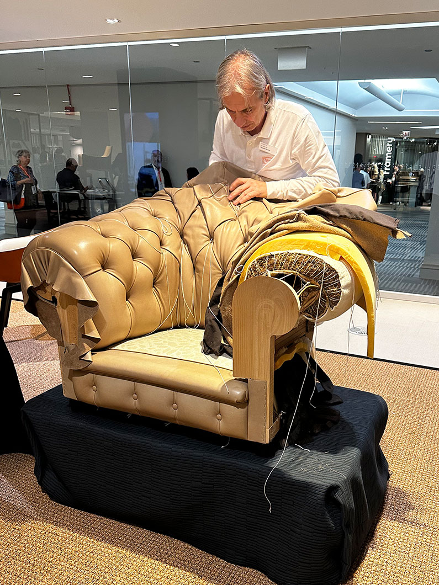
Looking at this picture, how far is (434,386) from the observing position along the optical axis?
2.52 m

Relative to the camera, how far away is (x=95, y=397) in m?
1.55

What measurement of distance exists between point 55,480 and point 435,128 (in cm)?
349

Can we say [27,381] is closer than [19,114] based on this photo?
Yes

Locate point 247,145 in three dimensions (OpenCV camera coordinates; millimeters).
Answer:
(111, -593, 1952)

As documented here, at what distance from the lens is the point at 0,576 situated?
4.43 ft

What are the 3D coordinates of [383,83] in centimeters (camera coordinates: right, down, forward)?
(124, -158, 366)

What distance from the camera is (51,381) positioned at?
2529mm

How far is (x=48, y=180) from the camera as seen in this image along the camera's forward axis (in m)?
5.02

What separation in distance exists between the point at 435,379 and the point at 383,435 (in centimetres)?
71

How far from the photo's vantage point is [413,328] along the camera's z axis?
11.1 ft

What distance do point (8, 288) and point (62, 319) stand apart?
170 centimetres

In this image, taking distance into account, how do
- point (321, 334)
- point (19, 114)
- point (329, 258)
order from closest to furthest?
1. point (329, 258)
2. point (321, 334)
3. point (19, 114)

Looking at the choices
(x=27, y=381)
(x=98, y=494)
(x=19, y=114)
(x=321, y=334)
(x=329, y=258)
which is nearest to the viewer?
(x=329, y=258)

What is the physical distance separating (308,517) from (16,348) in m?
2.31

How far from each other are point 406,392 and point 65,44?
164 inches

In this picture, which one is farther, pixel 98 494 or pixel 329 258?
pixel 98 494

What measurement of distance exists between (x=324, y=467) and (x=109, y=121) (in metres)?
4.06

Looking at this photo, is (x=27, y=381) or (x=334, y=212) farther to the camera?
(x=27, y=381)

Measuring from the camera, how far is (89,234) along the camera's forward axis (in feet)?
5.05

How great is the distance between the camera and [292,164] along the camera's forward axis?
194 centimetres

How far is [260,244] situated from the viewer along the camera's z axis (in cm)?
139

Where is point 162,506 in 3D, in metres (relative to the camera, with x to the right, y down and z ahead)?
(-0.17, 0.65, 1.46)
